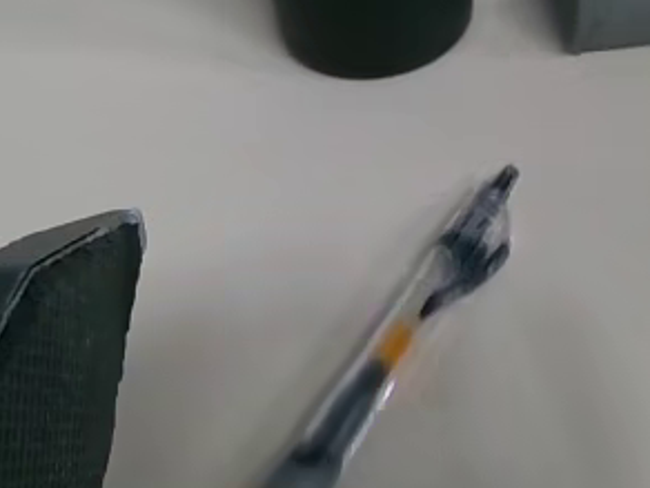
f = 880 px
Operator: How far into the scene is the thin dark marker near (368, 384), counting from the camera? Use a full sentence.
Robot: Seen from the camera, the thin dark marker near (368, 384) lies at a depth of 184 millimeters.
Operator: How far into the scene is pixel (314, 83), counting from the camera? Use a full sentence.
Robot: Seen from the camera, pixel (314, 83) lies at a depth of 259 millimeters.
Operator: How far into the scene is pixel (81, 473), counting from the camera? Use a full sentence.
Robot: Seen from the camera, pixel (81, 473) lies at a depth of 83 millimeters.
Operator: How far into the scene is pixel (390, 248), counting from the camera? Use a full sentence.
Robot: Seen from the camera, pixel (390, 248) lies at a depth of 209 millimeters.
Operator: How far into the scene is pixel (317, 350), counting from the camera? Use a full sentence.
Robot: Seen from the camera, pixel (317, 350) lies at a depth of 193 millimeters.
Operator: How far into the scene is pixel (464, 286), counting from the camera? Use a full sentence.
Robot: Seen from the camera, pixel (464, 286) lies at a depth of 198 millimeters.
